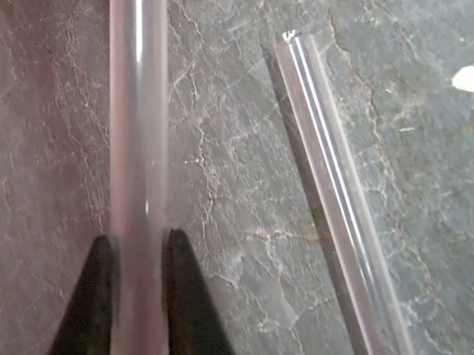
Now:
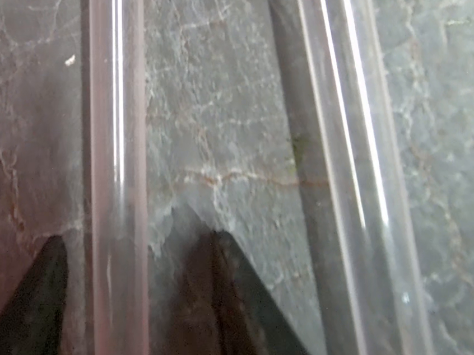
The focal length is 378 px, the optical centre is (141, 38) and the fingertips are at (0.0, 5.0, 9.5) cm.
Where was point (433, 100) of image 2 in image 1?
[398, 182]
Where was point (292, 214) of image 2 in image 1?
[318, 259]
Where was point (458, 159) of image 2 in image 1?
[420, 221]
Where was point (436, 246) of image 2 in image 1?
[414, 279]
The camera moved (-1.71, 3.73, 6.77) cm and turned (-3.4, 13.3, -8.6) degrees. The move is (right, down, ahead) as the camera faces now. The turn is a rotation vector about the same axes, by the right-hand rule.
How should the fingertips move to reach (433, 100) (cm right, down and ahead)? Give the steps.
In image 1: (398, 182)
Lens distortion: small
With the camera's turn undone = (398, 182) rotated by (3.4, -13.3, 8.6) degrees = (263, 169)
Shift in x = 263 - 433 = -170 px
Pixels from centre = 263 - 141 = 122 px
Depth = (focal length × move right - pixels from centre × move ahead) / shift = (378 × (-1.71) - 122 × 6.77) / (-170) = (-646.38 - 825.94) / (-170) = -1472.32 / (-170) = 8.7 cm
Right of the camera = (x - centre x) × depth / focal length = (433 - 141) × 8.7 / 378 = 6.7 cm
Down from the camera = (y - centre y) × depth / focal length = (100 - 38) × 8.7 / 378 = 1.4 cm
From the fingertips = (right, down, depth) - fingertips = (6.7, 1.4, 8.7) - (0.0, 5.0, 9.5) = (6.7, -3.6, -0.8) cm
Would closing now pinch that exact spot? no
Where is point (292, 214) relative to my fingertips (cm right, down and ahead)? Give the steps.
In image 1: (318, 259)
Lens distortion: small
With the camera's turn undone = (318, 259) rotated by (3.4, -13.3, 8.6) degrees = (187, 232)
Shift in x = 187 - 292 = -105 px
Pixels from centre = 187 - 141 = 46 px
Depth = (focal length × move right - pixels from centre × move ahead) / shift = (378 × (-1.71) - 46 × 6.77) / (-105) = (-646.38 - 311.42) / (-105) = -957.8 / (-105) = 9.1 cm
Right of the camera ≈ 3.7 cm
Down from the camera ≈ 4.0 cm
From the fingertips = (right, down, depth) - fingertips = (3.7, 4.0, 9.1) - (0.0, 5.0, 9.5) = (3.7, -1.0, -0.4) cm
Would closing now pinch that exact spot? maybe
